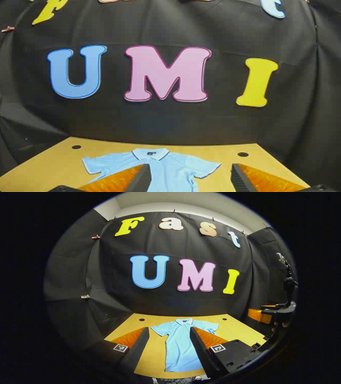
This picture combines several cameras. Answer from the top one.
The depth of the surface at <136, 103> is 28.3 inches.
Looking through the camera, the surface at <91, 100> is about 28.3 inches away.
The nearer to the camera, of the surface at <244, 21> and the surface at <76, 77>, is the surface at <244, 21>.
As far as I can tell, the surface at <256, 52> is 24.3 inches from the camera.
Measured from the camera, the surface at <273, 60> is 24.4 inches away.
The estimated distance from the surface at <91, 100> to the surface at <239, 41> is 31.1 inches.
